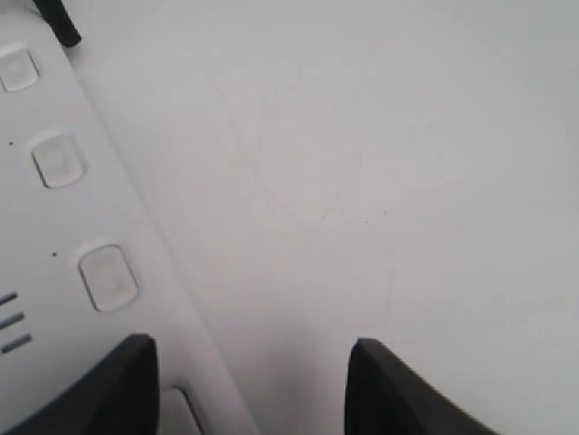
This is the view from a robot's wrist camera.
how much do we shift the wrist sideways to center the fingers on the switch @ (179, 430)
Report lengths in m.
0.015 meters to the left.
